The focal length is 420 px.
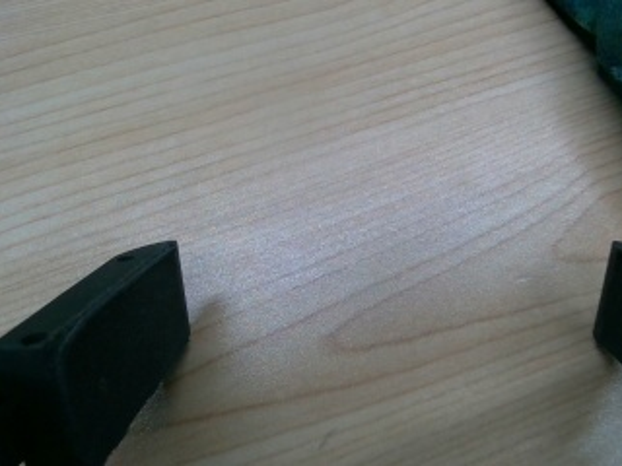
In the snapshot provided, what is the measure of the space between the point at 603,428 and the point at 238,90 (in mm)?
128

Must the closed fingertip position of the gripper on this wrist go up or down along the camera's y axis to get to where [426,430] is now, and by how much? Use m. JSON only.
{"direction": "down", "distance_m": 0.033}

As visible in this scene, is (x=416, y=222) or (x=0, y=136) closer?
(x=416, y=222)

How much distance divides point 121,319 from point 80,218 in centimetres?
5.7

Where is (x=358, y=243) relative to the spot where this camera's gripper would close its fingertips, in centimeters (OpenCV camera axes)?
(-0.8, -0.5, -0.7)

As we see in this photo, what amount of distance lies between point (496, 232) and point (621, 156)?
4.6 cm

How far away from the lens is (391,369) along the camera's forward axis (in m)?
0.091

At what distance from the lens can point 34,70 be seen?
0.141 meters

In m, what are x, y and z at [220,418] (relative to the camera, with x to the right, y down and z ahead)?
(-0.019, 0.039, 0.090)

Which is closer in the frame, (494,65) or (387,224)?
(387,224)

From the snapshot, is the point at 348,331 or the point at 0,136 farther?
the point at 0,136

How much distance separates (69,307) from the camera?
6.5cm

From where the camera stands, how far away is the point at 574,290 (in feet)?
0.311

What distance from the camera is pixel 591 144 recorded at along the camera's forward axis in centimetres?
11.3

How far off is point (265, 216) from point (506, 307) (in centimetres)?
6.3

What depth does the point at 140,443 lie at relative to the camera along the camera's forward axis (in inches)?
3.52

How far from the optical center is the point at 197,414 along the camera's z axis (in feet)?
0.298

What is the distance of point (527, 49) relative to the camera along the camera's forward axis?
13.1cm

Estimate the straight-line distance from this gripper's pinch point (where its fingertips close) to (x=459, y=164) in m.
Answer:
0.034

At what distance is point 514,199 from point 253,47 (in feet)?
0.309

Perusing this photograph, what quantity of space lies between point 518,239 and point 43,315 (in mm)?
99

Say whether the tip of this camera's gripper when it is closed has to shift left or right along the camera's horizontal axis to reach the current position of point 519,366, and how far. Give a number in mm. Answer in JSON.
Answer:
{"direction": "right", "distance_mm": 26}

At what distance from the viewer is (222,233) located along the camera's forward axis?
4.32 inches

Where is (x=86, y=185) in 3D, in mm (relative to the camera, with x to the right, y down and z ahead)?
(-60, -13, 120)

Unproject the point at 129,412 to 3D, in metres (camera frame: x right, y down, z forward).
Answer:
(-0.030, 0.029, 0.071)
